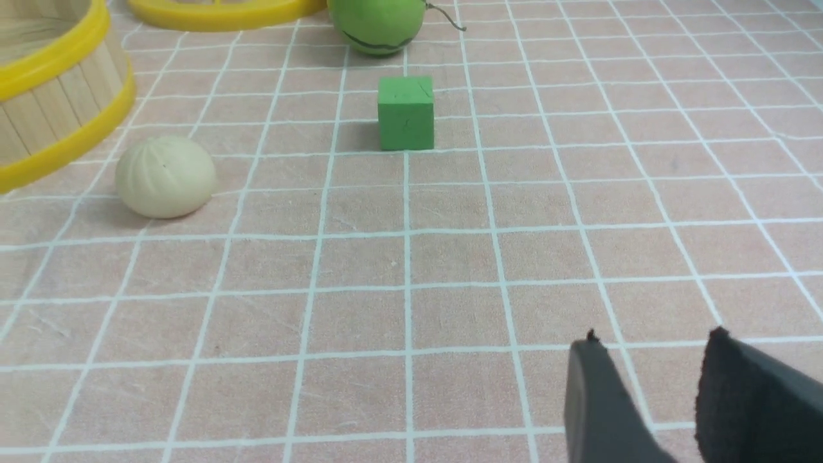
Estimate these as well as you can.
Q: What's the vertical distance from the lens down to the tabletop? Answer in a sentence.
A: The lens's height over the tabletop is 8.6 inches.
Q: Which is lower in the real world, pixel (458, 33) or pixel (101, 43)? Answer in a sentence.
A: The one that's lower is pixel (458, 33).
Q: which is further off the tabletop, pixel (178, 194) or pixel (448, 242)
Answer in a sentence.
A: Of pixel (178, 194) and pixel (448, 242), pixel (178, 194) is higher.
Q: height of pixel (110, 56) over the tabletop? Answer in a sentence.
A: Pixel (110, 56) is 1.6 inches above the tabletop.
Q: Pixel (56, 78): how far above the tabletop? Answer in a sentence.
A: Measured up from the tabletop, pixel (56, 78) is at 2.0 inches.
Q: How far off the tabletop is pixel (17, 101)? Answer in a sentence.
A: Pixel (17, 101) is 2.0 inches above the tabletop.
